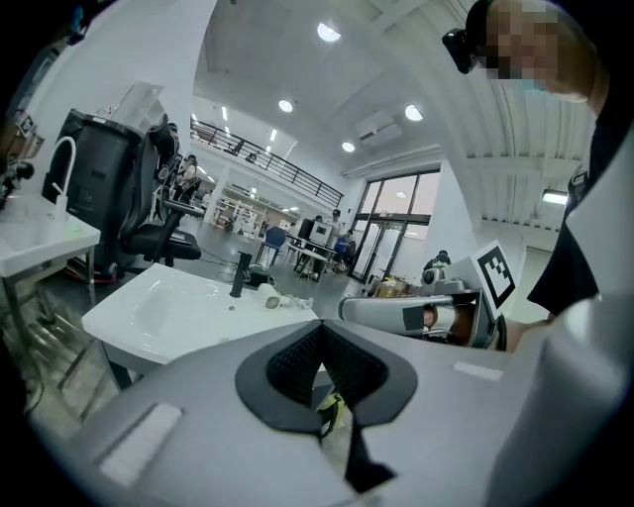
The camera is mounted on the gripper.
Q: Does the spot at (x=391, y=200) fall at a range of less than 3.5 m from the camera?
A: no
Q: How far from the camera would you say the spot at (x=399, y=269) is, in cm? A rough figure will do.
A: 399 cm.
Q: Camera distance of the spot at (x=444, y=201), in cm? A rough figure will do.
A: 303 cm.
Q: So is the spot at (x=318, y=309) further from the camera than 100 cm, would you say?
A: yes
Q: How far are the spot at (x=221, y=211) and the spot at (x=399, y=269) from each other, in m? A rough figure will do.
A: Around 5.95 m, point to point.
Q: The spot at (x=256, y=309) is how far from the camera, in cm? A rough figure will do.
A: Maybe 50 cm.
